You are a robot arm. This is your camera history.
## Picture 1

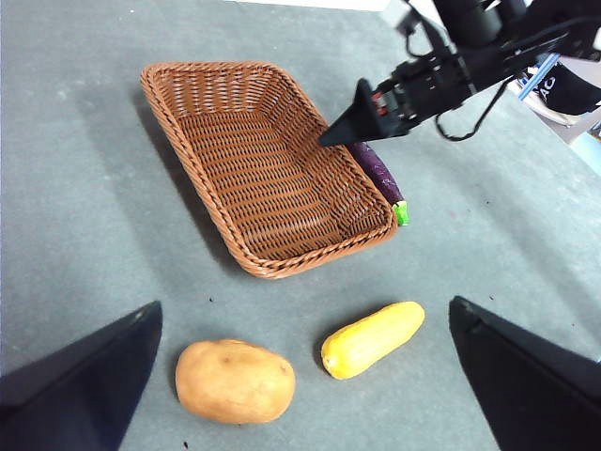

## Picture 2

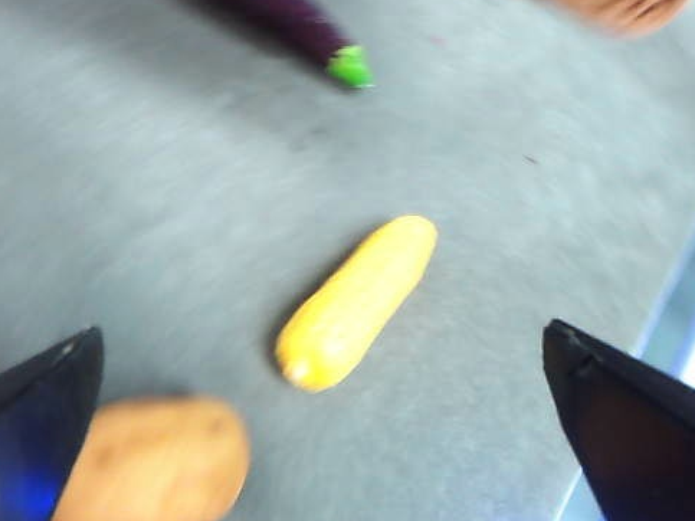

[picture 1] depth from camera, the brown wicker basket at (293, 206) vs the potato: farther
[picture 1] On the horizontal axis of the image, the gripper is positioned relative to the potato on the right.
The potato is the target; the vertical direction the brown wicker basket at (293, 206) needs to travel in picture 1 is down.
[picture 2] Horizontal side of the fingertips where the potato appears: left
